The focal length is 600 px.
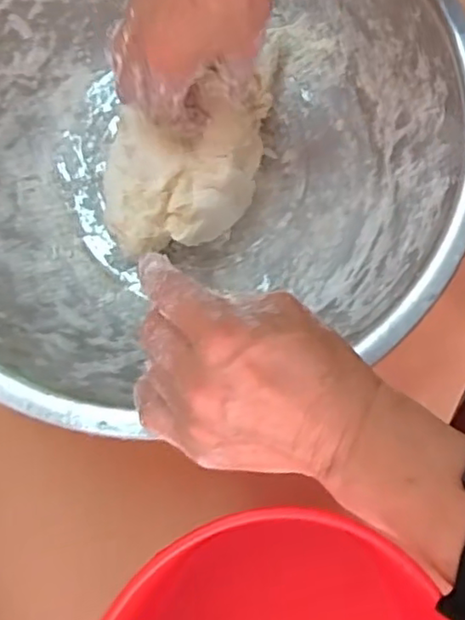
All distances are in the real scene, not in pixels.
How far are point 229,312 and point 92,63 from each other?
0.907ft

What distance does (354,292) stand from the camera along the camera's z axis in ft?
1.234

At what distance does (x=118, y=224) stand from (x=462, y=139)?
213mm

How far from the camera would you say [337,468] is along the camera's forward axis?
263 millimetres

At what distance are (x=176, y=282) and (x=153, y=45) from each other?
12.2cm

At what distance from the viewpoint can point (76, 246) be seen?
0.427 m

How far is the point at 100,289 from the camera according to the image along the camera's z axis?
0.419 meters

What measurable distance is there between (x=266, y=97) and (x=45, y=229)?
17.5 cm

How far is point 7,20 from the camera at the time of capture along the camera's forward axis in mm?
398

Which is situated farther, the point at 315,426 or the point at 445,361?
the point at 445,361

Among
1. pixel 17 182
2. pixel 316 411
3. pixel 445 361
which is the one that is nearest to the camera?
pixel 316 411

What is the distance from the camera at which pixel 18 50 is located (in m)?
0.414

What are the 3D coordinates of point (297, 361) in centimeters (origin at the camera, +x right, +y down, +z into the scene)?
(2.9, 2.0, 25.9)

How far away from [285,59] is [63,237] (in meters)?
0.205

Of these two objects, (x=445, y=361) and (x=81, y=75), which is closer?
(x=445, y=361)

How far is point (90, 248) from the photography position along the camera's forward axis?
0.427m

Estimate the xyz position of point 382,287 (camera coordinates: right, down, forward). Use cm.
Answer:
(8.8, -1.4, 34.6)

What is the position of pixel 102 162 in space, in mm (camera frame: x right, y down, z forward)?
(-90, -107, 432)

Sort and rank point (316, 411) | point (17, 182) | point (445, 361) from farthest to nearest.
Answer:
1. point (17, 182)
2. point (445, 361)
3. point (316, 411)

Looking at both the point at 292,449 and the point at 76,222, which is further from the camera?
the point at 76,222

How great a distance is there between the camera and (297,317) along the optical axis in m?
0.268

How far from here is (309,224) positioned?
41.5cm

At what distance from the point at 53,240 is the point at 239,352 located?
0.220 meters
